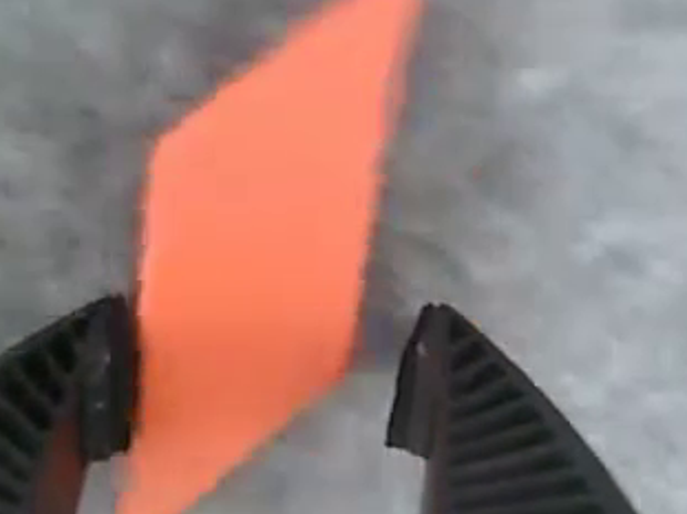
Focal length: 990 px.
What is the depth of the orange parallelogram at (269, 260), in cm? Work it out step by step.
True size ≈ 2.5 cm
Edges: (142, 235), (363, 279)
Size in pixels = √((363 - 142)² + (279 - 235)²) = 225 px
Distance = focal length × true size / size in pixels = 990 × 2.5 / 225 = 11.0 cm
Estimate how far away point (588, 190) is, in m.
0.12
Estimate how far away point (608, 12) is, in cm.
12.0
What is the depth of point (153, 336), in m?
0.12
